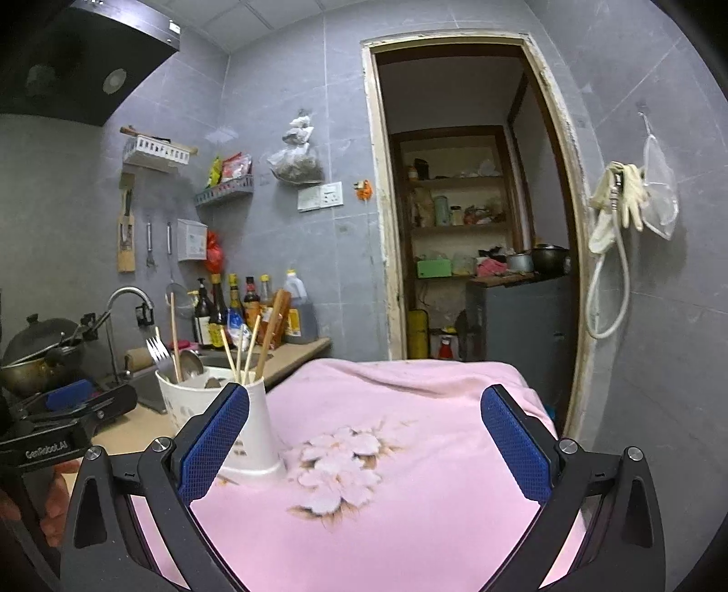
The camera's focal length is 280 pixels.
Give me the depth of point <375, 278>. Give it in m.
0.938 m

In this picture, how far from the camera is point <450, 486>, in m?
0.243 m

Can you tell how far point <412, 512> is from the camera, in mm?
215 mm

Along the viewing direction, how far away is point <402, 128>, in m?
1.951 m

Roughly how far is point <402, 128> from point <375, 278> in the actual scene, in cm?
171.2 cm

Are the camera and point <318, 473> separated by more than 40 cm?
no

